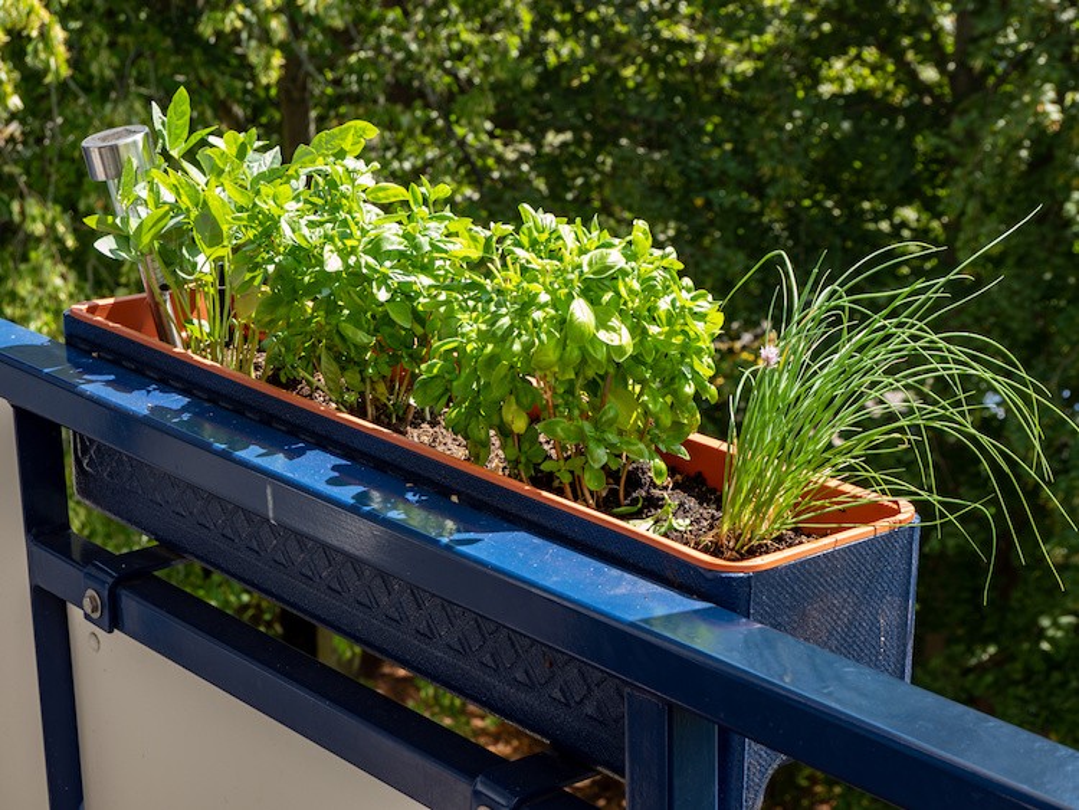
Measure the metal garden stake at pixel (111,170) to the terracotta pot rim at pixel (466,468), straight line. Round it.
48 centimetres
Report the depth value at the terracotta pot rim. Round it.
153 centimetres
Say the depth of the metal garden stake at pixel (111,170). Round it.
182 centimetres
camera to the spot at (89,322) distance pls
Round it.
184 centimetres
How far off is the spot at (156,184) from whoever took this picture? Round it.
181 centimetres
Tell me: the spot at (623,387) or the spot at (151,179), which is nearer the camera?
the spot at (623,387)
What is the distance between the spot at (89,322) and the spot at (151,179), measured point to point? Round it.
13 centimetres
